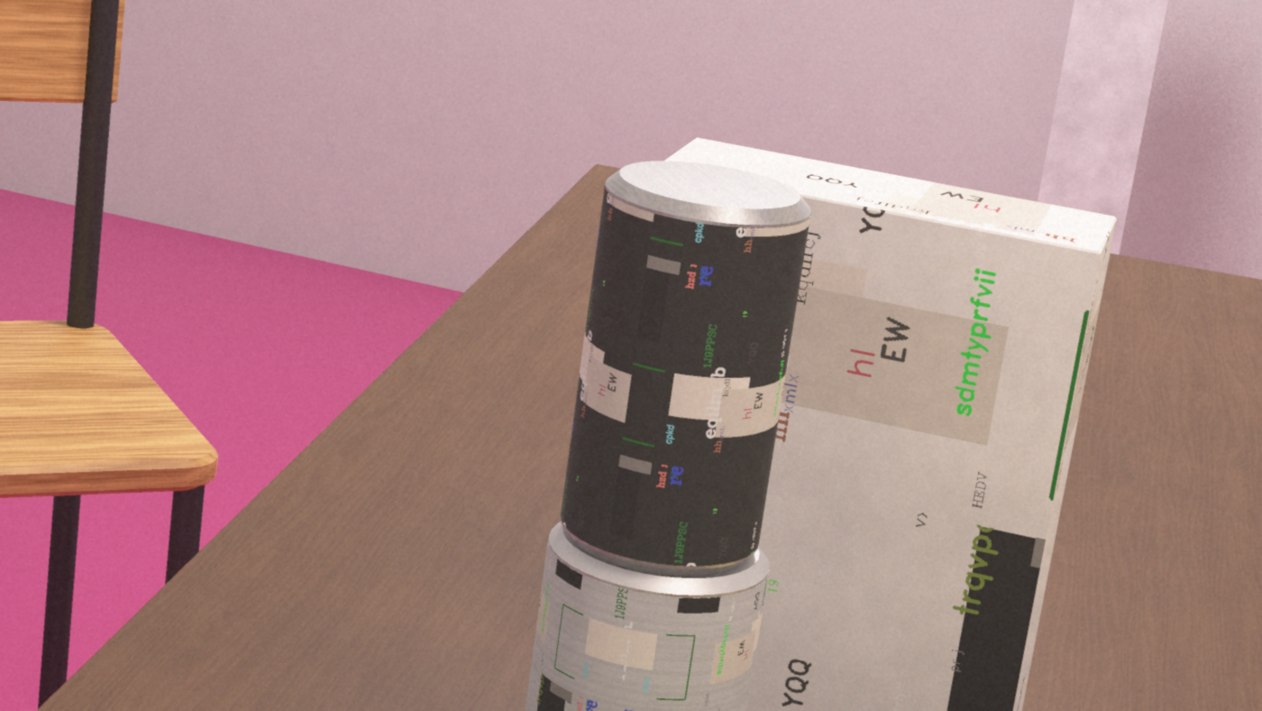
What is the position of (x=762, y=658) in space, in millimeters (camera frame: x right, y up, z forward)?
(50, -115, 998)

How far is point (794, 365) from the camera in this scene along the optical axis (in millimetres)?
965

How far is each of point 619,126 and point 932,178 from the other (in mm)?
550

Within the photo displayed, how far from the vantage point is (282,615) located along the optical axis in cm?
104.7

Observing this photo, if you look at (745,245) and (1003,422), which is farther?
(1003,422)

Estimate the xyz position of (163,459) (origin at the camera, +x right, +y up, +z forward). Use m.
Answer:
(-0.417, -0.093, 2.351)

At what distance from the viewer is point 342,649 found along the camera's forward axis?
1023 millimetres

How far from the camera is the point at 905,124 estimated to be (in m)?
4.357

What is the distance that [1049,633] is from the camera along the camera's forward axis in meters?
1.138

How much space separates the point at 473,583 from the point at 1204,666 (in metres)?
0.314

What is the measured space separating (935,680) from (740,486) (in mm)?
181

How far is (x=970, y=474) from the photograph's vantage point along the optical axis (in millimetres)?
958

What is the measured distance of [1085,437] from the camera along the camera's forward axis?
142.0 centimetres

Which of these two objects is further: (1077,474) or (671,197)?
(1077,474)

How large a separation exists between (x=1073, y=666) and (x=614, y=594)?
33.2cm

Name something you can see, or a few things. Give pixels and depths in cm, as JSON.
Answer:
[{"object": "can", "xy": [683, 365], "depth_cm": 81.8}]

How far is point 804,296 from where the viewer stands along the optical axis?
958 millimetres

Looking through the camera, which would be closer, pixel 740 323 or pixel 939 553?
pixel 740 323
